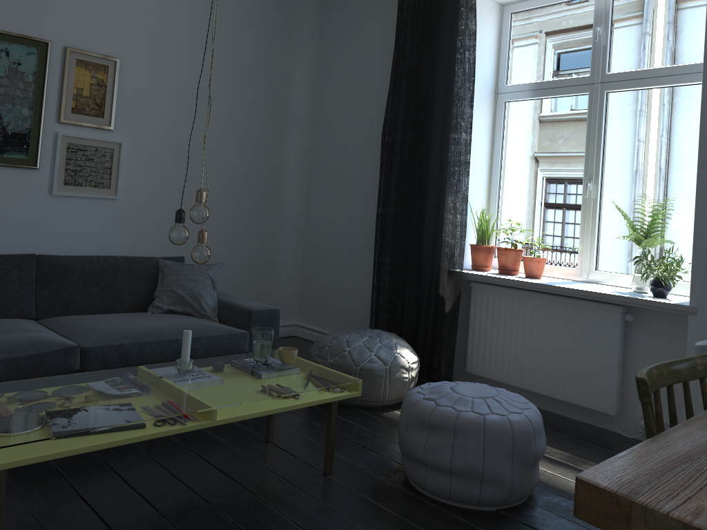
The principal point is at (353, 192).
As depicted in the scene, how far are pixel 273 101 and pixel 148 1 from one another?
1.24 meters

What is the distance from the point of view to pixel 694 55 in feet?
11.7

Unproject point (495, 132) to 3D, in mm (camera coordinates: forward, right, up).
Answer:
(4529, 1057, 450)

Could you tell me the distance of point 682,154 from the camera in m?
3.58

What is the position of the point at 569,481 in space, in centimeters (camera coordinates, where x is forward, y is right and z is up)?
(267, 95, -127)

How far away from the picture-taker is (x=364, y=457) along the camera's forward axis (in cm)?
275

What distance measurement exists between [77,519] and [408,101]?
318 cm

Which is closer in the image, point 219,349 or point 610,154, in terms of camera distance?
point 219,349

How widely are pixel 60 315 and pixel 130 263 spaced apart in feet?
1.68

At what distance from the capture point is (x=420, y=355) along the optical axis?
4063 millimetres

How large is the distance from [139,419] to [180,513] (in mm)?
8518

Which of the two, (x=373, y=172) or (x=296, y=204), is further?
(x=296, y=204)

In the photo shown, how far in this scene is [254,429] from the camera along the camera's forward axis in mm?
2982

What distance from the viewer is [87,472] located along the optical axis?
2394 millimetres

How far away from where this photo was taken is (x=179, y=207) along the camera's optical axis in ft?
14.8

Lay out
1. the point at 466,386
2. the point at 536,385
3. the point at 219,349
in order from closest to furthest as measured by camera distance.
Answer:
1. the point at 466,386
2. the point at 219,349
3. the point at 536,385

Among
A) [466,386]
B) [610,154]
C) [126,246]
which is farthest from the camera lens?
[126,246]

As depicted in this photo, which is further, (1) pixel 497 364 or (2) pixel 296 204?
(2) pixel 296 204

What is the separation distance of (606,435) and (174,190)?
322 cm

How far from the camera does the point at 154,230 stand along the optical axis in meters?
4.38

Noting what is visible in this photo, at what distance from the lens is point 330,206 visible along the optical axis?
510cm

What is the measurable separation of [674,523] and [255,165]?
14.3 feet

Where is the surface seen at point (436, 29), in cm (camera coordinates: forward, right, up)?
(422, 58, 113)
